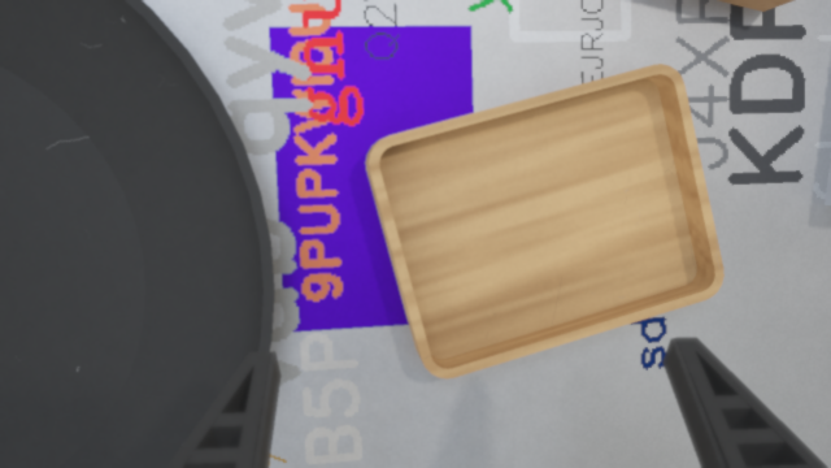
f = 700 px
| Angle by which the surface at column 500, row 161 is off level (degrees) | 0 |
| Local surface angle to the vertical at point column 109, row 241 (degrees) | 90 |
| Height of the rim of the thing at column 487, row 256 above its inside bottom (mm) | 8 |
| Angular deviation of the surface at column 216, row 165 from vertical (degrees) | 67 |
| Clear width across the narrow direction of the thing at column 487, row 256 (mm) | 51 |
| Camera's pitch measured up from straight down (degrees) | 10 |
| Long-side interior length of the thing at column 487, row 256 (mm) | 69 |
